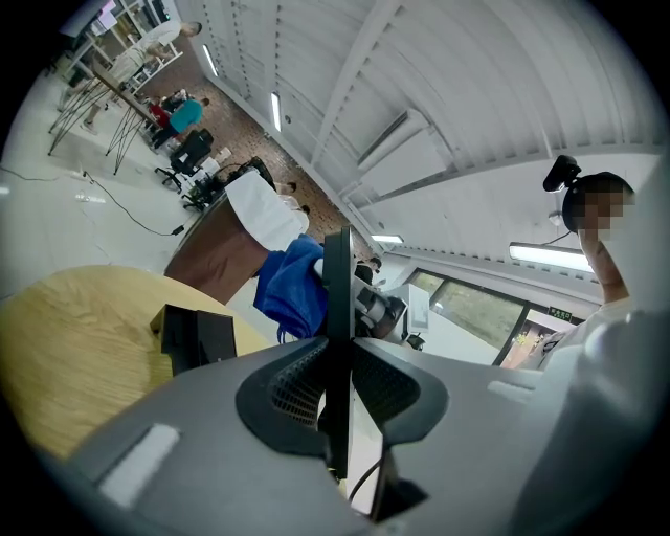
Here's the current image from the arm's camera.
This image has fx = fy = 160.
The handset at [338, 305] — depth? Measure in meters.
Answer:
0.111 metres
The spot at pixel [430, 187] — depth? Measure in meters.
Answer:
1.910 metres
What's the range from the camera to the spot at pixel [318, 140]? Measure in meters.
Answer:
2.950 metres
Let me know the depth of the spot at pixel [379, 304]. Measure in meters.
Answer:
0.191 metres
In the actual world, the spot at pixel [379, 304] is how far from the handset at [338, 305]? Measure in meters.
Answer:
0.097 metres
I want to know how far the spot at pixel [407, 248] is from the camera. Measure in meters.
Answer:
4.131 metres
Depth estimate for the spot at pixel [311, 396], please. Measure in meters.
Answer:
0.087 metres
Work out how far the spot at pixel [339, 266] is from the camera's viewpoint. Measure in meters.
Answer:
0.117 metres
